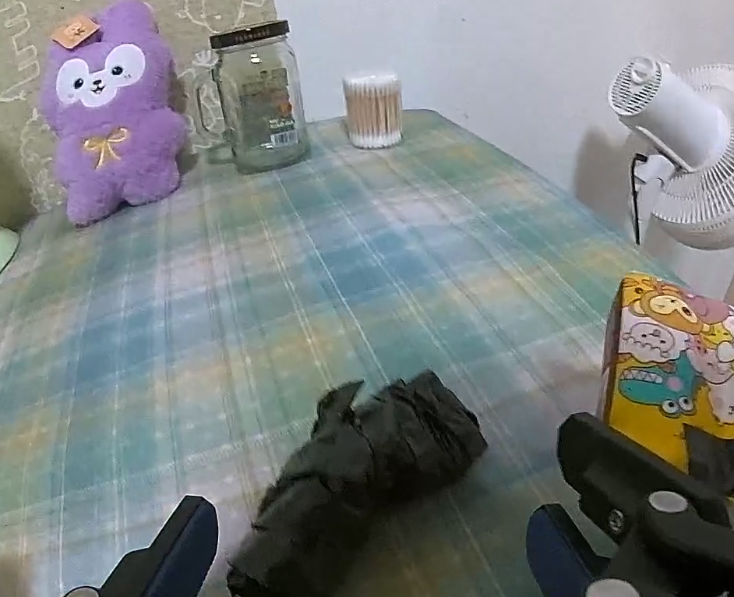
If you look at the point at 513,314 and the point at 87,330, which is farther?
the point at 87,330

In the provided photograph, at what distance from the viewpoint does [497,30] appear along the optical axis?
0.542 m

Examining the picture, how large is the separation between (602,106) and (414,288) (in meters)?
0.601

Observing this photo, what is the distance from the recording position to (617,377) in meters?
0.113

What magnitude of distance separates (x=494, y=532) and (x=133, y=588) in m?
0.126

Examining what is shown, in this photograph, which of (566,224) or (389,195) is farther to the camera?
(389,195)

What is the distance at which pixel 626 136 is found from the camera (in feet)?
2.290

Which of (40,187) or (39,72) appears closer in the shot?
(39,72)

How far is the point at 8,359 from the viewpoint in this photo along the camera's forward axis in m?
0.261

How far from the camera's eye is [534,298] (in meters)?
0.254

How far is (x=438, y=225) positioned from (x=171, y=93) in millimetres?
310

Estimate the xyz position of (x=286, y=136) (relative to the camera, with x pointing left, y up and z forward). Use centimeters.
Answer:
(7.4, 15.3, 42.7)

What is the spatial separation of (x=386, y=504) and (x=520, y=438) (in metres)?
0.062

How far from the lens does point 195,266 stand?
1.034 feet

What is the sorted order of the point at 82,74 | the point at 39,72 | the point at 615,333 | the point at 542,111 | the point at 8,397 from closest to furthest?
1. the point at 615,333
2. the point at 8,397
3. the point at 82,74
4. the point at 39,72
5. the point at 542,111

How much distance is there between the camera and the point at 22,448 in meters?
0.199

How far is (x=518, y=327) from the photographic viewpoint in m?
0.236

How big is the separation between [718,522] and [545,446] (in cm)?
12.1

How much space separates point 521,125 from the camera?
63.4 centimetres

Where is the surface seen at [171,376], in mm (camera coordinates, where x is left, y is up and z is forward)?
(101, -38, 231)

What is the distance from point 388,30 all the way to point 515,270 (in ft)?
1.277

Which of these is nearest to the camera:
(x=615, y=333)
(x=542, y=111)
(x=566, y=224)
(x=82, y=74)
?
(x=615, y=333)

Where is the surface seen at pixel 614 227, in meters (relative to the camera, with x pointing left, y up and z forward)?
(-0.178, 0.057, 0.313)
